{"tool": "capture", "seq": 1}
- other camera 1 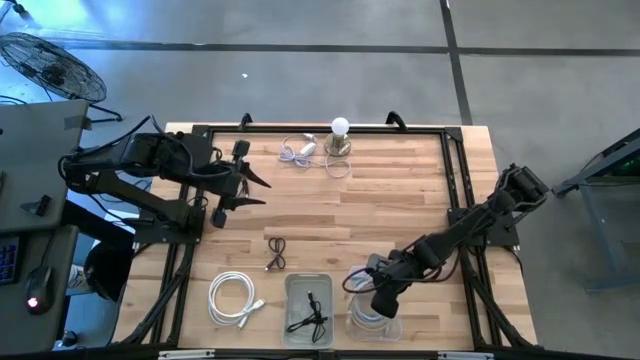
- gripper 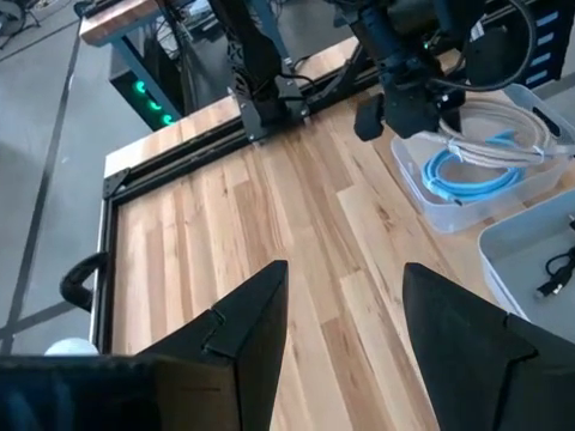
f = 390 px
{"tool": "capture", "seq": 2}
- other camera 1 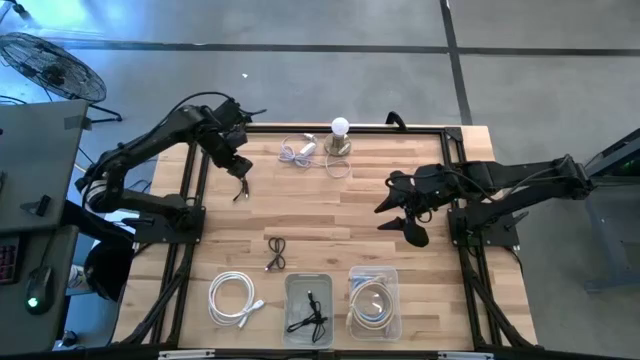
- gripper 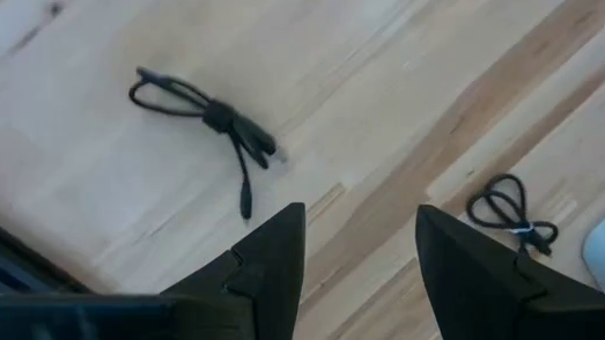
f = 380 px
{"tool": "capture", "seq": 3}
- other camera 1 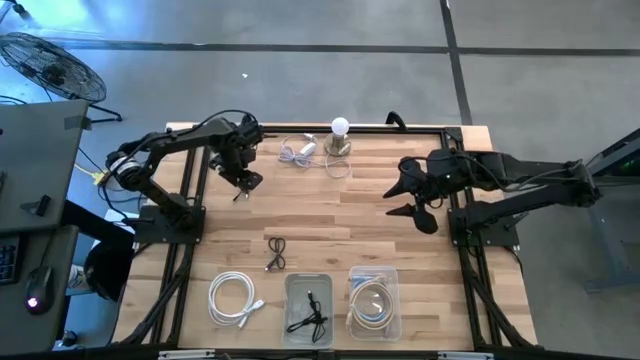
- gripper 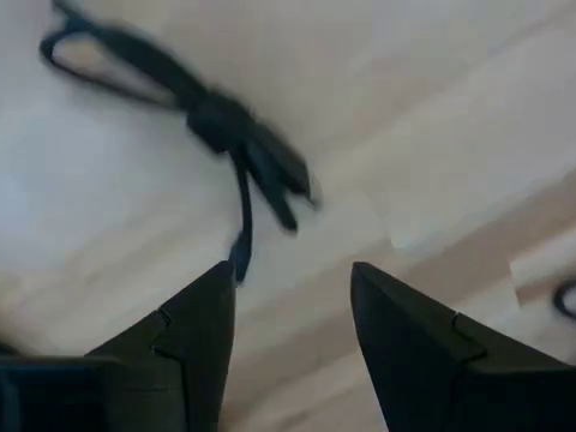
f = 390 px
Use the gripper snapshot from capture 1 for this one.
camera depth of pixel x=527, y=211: 0.404 m.
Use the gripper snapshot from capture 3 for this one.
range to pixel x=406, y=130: 0.155 m.
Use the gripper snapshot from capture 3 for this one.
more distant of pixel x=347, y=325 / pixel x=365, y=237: Pixel x=347, y=325.
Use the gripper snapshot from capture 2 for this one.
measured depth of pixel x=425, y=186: 0.299 m.
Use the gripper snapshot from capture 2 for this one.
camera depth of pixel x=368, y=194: 0.289 m.
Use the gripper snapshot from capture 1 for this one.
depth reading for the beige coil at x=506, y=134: 0.528 m.
